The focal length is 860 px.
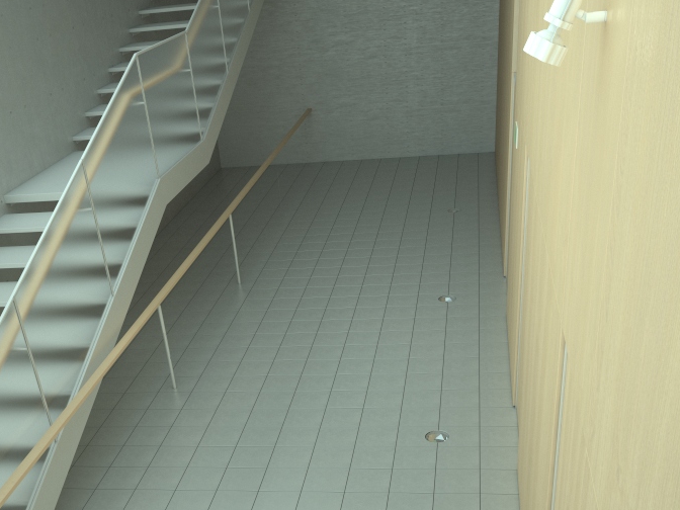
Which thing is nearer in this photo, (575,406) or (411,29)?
(575,406)

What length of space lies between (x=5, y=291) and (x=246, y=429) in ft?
7.67

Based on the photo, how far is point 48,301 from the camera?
589 cm

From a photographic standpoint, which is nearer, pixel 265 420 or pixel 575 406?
pixel 575 406

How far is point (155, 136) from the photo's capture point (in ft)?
27.2

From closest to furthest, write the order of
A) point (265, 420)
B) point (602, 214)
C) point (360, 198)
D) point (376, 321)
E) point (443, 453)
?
point (602, 214) → point (443, 453) → point (265, 420) → point (376, 321) → point (360, 198)

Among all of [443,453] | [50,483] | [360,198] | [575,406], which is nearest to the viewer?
[575,406]

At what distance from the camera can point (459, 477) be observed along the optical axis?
6.14 meters

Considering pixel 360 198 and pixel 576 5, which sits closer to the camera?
pixel 576 5

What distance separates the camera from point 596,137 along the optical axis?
278 cm

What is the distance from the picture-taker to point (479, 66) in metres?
15.1

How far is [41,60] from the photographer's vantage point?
9631mm

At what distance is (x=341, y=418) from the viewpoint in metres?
7.12

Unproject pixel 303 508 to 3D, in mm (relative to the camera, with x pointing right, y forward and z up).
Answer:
(-255, 5889, -1747)

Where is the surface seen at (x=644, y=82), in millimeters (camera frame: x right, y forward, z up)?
(648, 2057, 346)

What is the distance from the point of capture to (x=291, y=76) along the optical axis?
15.5 meters

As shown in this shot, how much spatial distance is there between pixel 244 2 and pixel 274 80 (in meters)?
3.67

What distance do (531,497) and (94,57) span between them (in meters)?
8.23

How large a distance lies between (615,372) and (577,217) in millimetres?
1083

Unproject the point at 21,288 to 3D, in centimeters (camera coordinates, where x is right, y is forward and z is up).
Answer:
(-202, 556, -21)

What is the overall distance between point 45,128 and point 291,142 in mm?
6728

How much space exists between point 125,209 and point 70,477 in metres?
2.26

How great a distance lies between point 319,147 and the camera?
1582 centimetres
